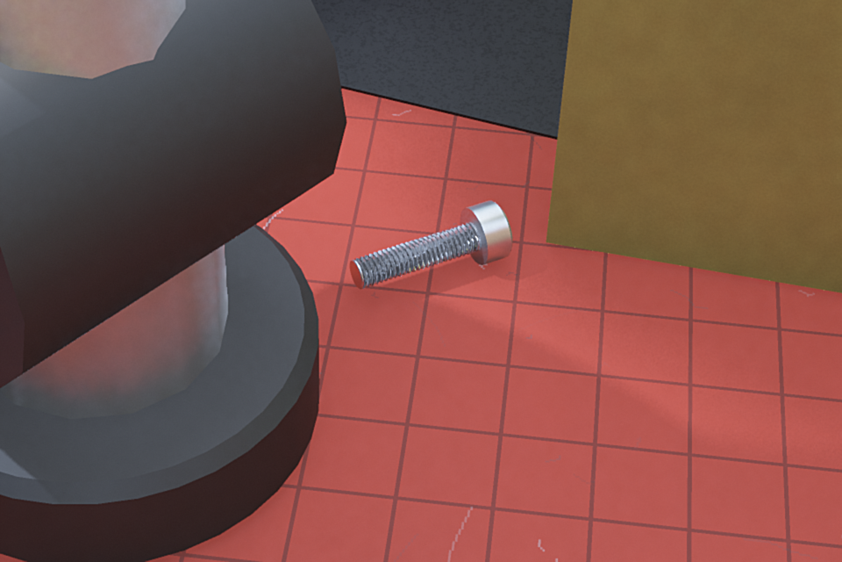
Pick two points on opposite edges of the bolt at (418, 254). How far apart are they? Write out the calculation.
Real span ~ 5.2 cm
Endpoints: (351, 277), (509, 224)
Span in pixels = sqrt((509 - 351)**2 + (277 - 224)**2) = 167 px
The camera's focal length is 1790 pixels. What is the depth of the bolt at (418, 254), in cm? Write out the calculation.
Distance = focal length * real span / span in pixels = 1790 * 5.2 / 167 = 55.7 cm
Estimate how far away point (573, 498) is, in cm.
50.5
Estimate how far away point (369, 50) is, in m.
0.649
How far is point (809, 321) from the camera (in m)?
0.559
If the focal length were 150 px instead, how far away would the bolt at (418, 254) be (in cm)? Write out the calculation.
Distance = focal length * real span / span in pixels = 150 * 5.2 / 167 = 4.7 cm
